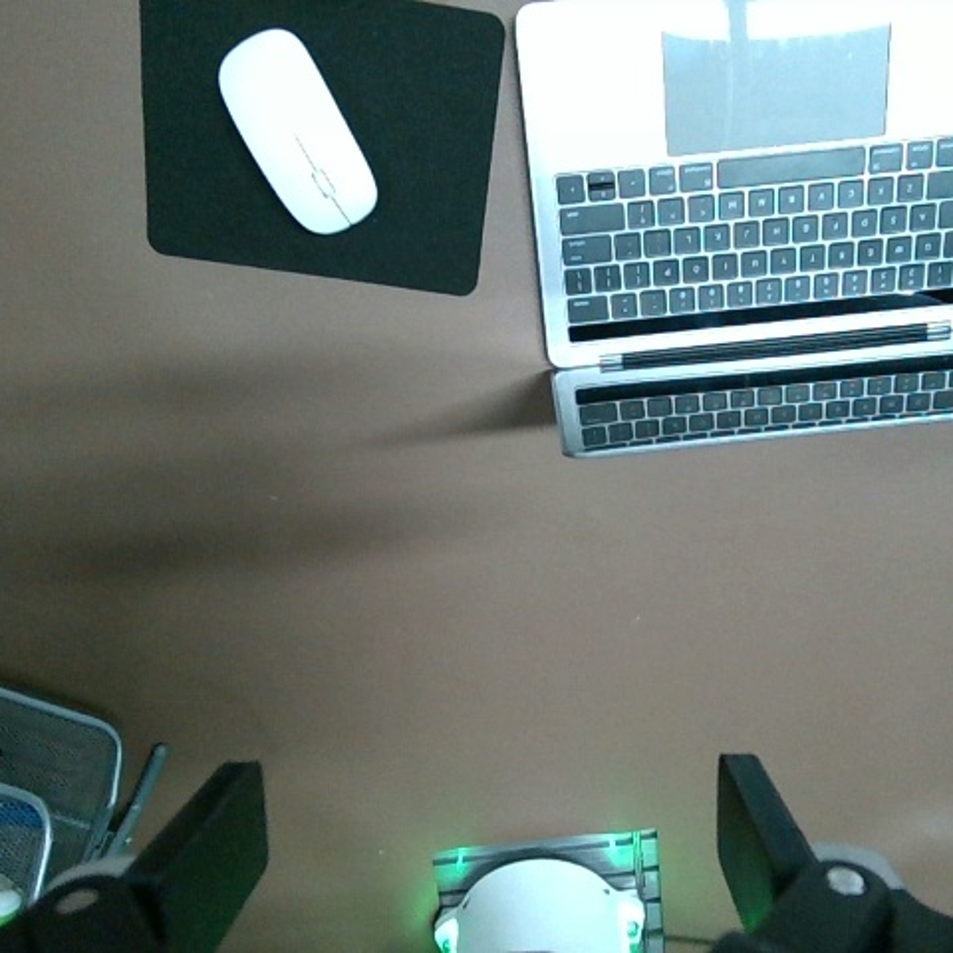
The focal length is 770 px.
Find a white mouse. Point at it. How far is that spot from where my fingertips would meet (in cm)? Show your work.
Where the fingertips would meet: pixel (496, 775), depth ≈ 16.4 cm
White mouse: pixel (284, 110), depth ≈ 43.4 cm
Forward = object depth − fingertip depth = 43.4 − 16.4 = 27.0 cm
Right of the fingertips ≈ -13.7 cm
Down from the fingertips ≈ -27.5 cm
Straight-line distance = √(forward² + right² + down²) = √(27.0² + (-13.7)² + (-27.5)²) = 40.9 cm
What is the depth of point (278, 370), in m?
0.509
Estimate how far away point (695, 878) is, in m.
0.681
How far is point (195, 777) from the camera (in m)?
0.623
